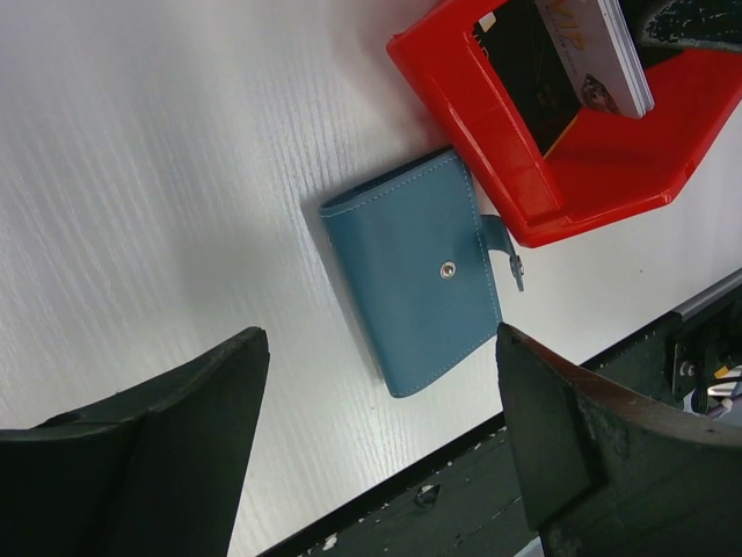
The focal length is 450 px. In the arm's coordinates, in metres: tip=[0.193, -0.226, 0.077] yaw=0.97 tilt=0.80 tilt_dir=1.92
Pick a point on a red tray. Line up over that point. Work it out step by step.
Red tray: pixel (617, 167)
Going straight down, the gripper lands at: (306, 292)
Error right in the picture ≈ 0.129 m
Error up in the picture ≈ 0.054 m
Picture right, in the arm's axes = (cos(yaw), sin(yaw)) = (cos(0.97), sin(0.97)) = (0.565, 0.825)
Picture up, in the arm's axes = (-sin(yaw), cos(yaw)) = (-0.825, 0.565)
Move = error right × picture right + error up × picture up = 0.129 × (0.565, 0.825) + 0.054 × (-0.825, 0.565) = (0.028, 0.137) m
Target = tip + move = (0.193, -0.226) + (0.028, 0.137) = (0.221, -0.089) m
Distance to move = √(0.028² + 0.137²) = 0.140 m
Lined up before the move (within 0.02 m)? 0.140 ≥ 0.02, so no
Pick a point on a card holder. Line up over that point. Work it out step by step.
Card holder: pixel (413, 240)
Going straight down, the gripper lands at: (306, 292)
Error right in the picture ≈ 0.046 m
Error up in the picture ≈ 0.022 m
Picture right, in the arm's axes = (cos(yaw), sin(yaw)) = (cos(0.97), sin(0.97)) = (0.565, 0.825)
Picture up, in the arm's axes = (-sin(yaw), cos(yaw)) = (-0.825, 0.565)
Move = error right × picture right + error up × picture up = 0.046 × (0.565, 0.825) + 0.022 × (-0.825, 0.565) = (0.008, 0.050) m
Target = tip + move = (0.193, -0.226) + (0.008, 0.050) = (0.201, -0.176) m
Distance to move = √(0.008² + 0.050²) = 0.051 m
Lined up before the move (within 0.02 m)? 0.051 ≥ 0.02, so no
